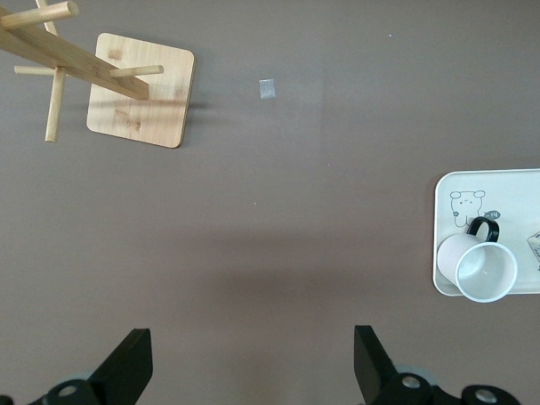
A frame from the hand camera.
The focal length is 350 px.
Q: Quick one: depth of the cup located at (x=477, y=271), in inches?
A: From the viewpoint of this photo, the cup located at (x=477, y=271) is 23 inches away.
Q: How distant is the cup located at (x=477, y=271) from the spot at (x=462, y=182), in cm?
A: A string stretched from the spot at (x=462, y=182) to the cup located at (x=477, y=271) would measure 16 centimetres.
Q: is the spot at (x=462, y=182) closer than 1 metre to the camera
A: Yes
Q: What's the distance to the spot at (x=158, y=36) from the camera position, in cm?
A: The z-distance from the camera to the spot at (x=158, y=36) is 57 centimetres.
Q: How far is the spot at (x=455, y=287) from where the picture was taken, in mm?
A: The camera is separated from the spot at (x=455, y=287) by 599 millimetres.
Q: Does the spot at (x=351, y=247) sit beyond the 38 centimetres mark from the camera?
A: Yes
